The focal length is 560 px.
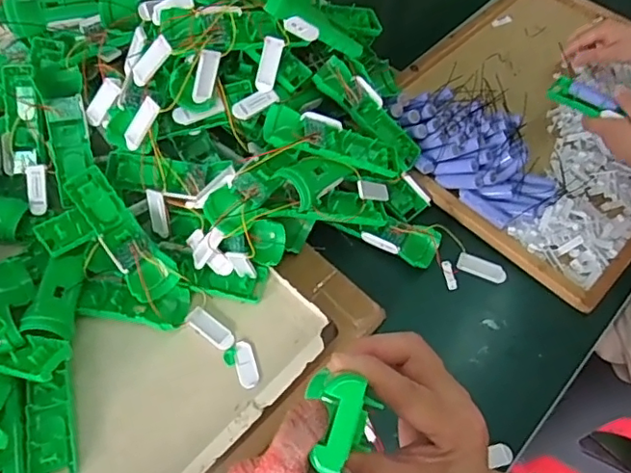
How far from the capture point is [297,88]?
2.068 feet

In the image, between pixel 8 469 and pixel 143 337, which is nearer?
pixel 8 469

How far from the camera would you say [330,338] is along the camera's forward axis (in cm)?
56.3

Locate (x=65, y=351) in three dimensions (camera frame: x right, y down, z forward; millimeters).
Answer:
(-230, 105, 532)

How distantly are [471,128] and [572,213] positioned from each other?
0.15 m

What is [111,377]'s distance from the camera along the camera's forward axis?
1.870 feet

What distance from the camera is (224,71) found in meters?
0.61

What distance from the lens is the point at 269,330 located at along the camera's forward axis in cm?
59.4

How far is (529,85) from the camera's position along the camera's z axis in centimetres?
74.6

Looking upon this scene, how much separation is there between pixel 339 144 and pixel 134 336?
0.967 feet

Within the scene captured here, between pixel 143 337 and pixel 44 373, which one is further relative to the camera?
pixel 143 337

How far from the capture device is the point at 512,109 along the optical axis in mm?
731

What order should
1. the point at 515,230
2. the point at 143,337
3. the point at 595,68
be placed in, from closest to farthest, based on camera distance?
the point at 143,337 < the point at 515,230 < the point at 595,68

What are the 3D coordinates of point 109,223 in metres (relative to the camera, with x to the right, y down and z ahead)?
(-0.217, -0.014, 0.605)

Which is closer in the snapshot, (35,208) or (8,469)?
(8,469)

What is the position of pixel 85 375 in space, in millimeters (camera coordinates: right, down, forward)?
(-225, 136, 566)

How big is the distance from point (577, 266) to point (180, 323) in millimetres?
443

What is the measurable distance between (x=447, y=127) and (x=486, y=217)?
0.12 meters

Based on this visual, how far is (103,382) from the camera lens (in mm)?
566

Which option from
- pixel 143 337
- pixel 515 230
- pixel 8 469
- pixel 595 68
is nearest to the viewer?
pixel 8 469

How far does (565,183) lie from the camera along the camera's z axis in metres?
0.68

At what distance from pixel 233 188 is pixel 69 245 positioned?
0.588 ft

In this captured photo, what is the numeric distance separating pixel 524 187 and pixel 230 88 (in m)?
0.36
